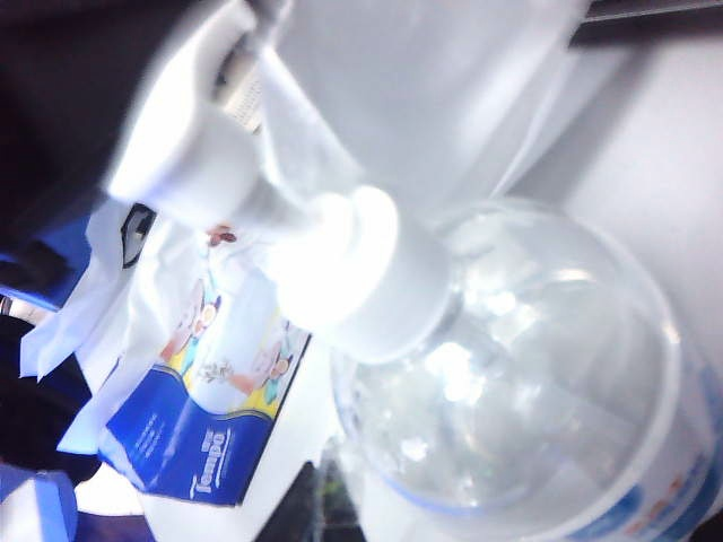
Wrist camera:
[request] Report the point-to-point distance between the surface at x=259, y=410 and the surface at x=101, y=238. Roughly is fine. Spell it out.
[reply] Three hundred eighty millimetres
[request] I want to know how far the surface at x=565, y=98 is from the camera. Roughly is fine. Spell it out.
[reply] Two hundred forty-eight millimetres
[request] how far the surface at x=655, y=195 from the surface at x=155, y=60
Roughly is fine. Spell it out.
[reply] One hundred seventy-nine millimetres
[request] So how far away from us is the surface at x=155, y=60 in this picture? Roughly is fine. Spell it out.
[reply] One hundred three millimetres
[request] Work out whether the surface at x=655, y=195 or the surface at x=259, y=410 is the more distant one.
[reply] The surface at x=259, y=410
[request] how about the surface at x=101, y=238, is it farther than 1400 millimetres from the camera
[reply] No
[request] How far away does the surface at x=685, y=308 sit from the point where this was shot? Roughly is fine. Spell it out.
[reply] One hundred seventy-one millimetres
